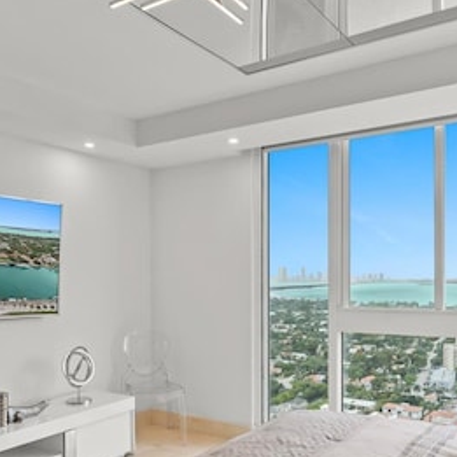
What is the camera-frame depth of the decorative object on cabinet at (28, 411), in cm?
341.2
